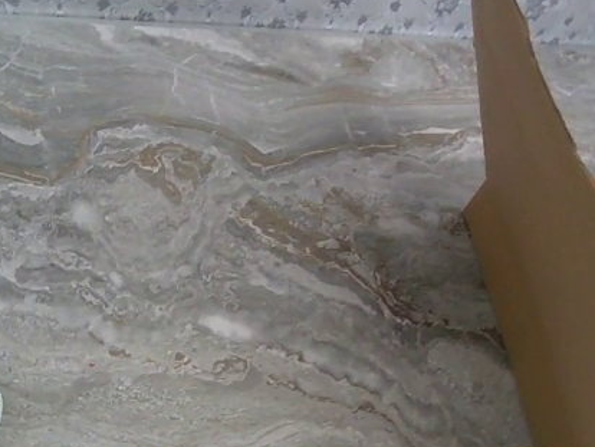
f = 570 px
> Need depth of point column 15, row 342 from the camera. Give it in cm. No need to be exact.
Around 30cm.
> Which object has the greater depth, point column 533, row 13 or point column 160, row 352?
Point column 533, row 13 is further.
> How far from the camera would you say point column 424, row 0 is in cm? No need to be exact.
55cm from the camera.
> Estimate, in the real 3D scene, the distance from point column 15, row 342 to point column 190, row 295. Give it in cm. No need to be exact.
My estimate is 10cm.
> What is the depth value of point column 95, row 171 in cm? No need to be exact.
Somewhere near 37cm.
